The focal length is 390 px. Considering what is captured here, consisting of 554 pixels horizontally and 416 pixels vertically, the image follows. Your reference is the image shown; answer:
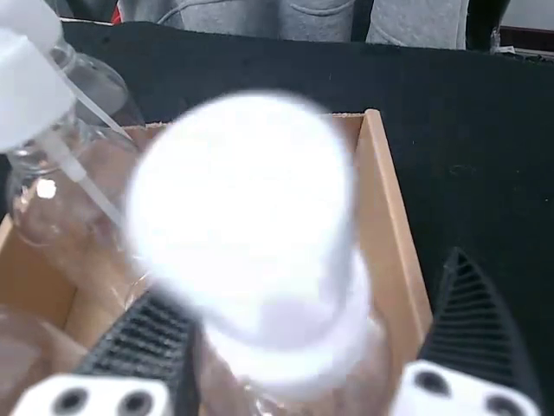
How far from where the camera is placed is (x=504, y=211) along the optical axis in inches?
7.75

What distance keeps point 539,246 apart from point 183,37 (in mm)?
296

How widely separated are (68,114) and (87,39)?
0.302 metres

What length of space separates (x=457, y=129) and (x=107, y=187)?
202mm

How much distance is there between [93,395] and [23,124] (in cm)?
6.2

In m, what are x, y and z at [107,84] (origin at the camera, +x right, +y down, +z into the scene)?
(-0.058, -0.042, 0.140)

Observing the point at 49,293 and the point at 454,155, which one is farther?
the point at 454,155

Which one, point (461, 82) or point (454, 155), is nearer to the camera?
point (454, 155)

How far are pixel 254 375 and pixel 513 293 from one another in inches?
5.47

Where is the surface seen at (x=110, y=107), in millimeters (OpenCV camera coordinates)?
(-55, -33, 136)

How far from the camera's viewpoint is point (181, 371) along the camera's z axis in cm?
8.1

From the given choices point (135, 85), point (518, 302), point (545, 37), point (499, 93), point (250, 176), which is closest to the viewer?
point (250, 176)

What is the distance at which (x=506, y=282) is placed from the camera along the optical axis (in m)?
0.175

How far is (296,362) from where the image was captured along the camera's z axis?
0.084 meters

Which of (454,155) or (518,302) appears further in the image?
(454,155)

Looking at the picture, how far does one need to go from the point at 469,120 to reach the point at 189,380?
0.730 ft

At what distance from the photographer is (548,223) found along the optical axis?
0.623ft

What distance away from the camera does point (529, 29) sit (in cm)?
81.6

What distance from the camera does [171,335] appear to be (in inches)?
3.48

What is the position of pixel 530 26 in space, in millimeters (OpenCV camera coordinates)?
(530, -363, 802)

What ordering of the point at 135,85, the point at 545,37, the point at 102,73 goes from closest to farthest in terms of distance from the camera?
1. the point at 102,73
2. the point at 135,85
3. the point at 545,37

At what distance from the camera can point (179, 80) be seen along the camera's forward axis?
295mm

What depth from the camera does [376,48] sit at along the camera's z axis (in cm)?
28.9
